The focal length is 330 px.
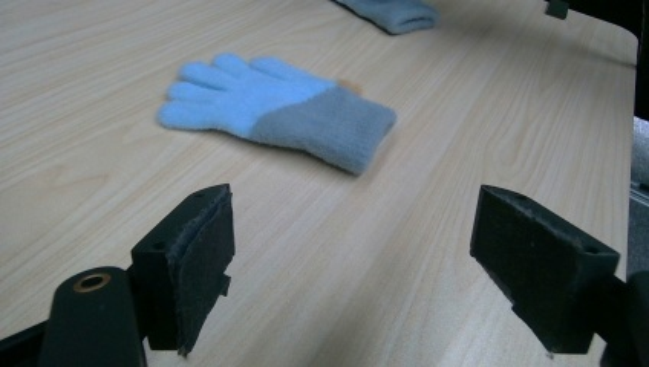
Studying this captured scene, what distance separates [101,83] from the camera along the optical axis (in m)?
0.206

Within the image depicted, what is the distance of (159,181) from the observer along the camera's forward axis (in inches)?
6.55

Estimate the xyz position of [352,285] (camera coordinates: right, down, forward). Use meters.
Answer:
(0.012, 0.044, 0.145)

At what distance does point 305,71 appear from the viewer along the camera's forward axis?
0.237 metres

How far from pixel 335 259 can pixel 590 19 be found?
40.5 centimetres

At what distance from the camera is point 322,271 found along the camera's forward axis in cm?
14.7

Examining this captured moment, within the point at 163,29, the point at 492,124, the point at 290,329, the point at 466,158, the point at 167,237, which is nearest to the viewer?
the point at 167,237

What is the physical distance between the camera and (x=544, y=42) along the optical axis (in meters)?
0.309

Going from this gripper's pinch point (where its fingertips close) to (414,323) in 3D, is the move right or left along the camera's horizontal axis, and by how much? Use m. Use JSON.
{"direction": "right", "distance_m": 0.028}

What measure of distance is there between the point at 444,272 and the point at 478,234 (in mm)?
67

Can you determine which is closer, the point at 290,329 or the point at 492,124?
the point at 290,329

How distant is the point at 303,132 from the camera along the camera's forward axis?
0.175 m

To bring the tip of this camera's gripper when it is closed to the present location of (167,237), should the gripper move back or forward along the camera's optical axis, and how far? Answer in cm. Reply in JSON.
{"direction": "back", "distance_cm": 4.7}

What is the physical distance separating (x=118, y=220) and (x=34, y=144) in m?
0.071

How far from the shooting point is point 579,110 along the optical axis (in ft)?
0.809

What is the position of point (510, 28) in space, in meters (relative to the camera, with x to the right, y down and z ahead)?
(0.180, -0.151, 0.319)

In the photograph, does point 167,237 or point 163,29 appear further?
point 163,29

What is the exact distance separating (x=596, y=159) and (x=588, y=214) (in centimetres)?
5.3

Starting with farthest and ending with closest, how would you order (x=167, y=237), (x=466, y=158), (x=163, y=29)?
1. (x=163, y=29)
2. (x=466, y=158)
3. (x=167, y=237)

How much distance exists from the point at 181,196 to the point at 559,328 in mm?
153

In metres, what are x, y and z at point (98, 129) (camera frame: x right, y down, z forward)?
(-0.125, -0.030, 0.183)

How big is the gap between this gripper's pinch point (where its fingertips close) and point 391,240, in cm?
5.5

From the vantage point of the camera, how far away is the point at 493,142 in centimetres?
21.2

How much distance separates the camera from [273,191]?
6.68 inches

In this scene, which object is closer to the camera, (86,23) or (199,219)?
(199,219)

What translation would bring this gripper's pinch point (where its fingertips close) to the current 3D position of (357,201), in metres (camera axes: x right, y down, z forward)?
(0.007, 0.002, 0.059)

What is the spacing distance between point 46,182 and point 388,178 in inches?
6.71
